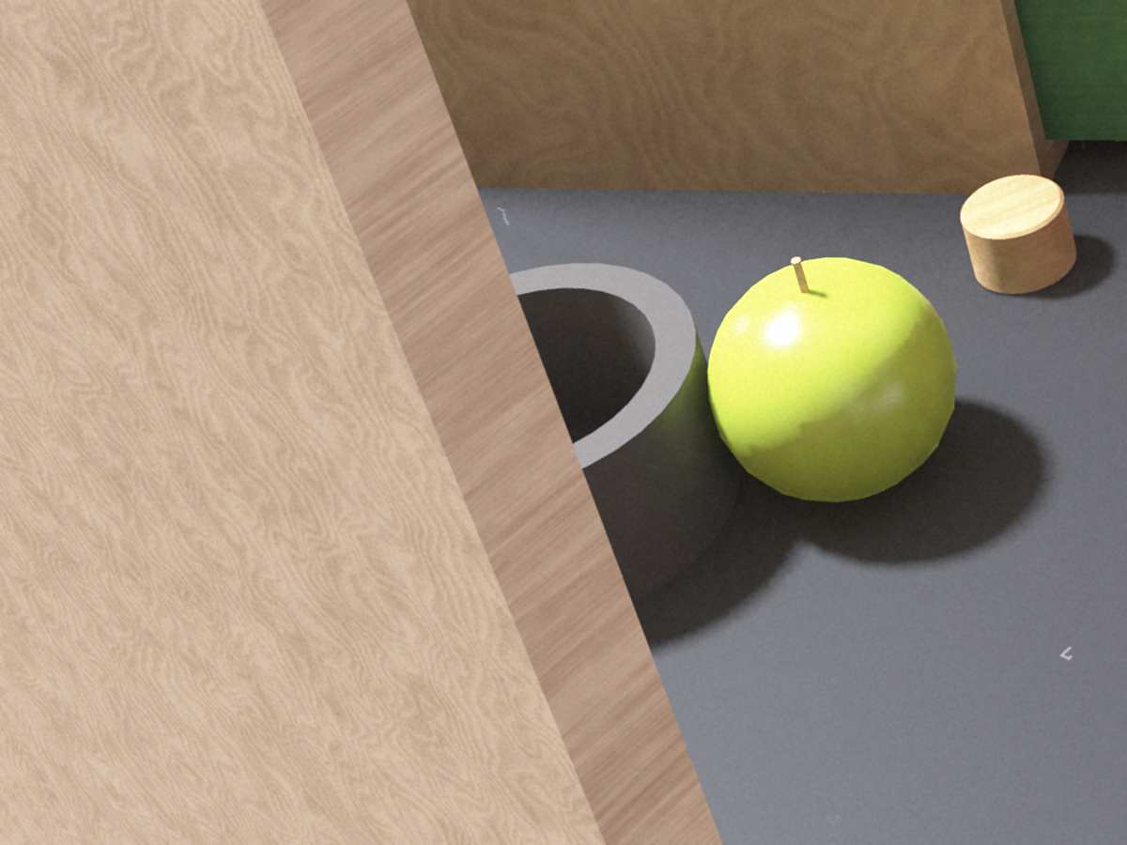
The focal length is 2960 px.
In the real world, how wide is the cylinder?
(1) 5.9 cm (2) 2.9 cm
2
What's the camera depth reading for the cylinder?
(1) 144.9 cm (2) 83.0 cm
2
